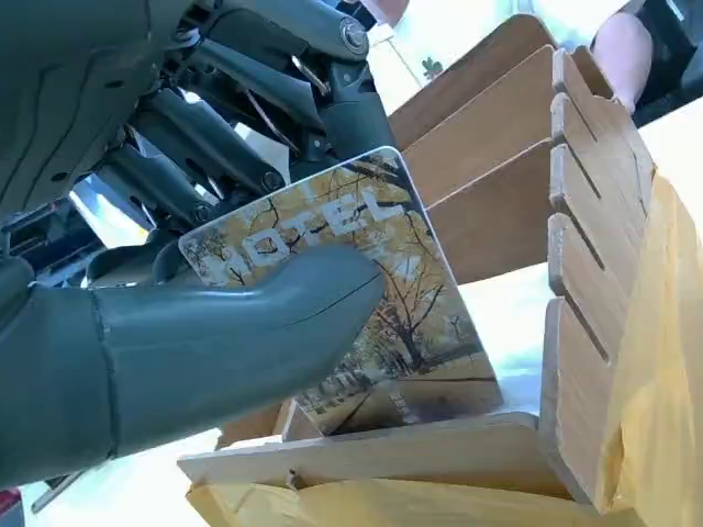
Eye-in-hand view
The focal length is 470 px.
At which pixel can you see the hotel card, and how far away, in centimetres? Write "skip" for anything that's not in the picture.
(411, 296), 10.8 cm

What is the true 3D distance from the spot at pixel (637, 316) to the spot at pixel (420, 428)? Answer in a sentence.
The distance of the spot at pixel (637, 316) from the spot at pixel (420, 428) is about 6.5 cm.

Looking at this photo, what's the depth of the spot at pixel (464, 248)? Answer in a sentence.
The spot at pixel (464, 248) appears at a camera distance of 16.3 cm.

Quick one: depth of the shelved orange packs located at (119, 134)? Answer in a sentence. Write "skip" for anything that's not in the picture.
skip

